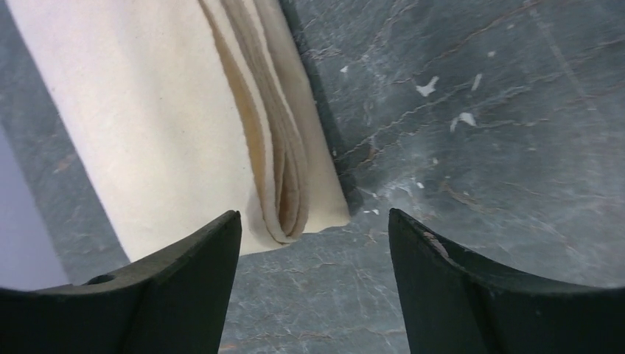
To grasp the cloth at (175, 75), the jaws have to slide left.
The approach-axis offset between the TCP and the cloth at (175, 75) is 0.073 metres.
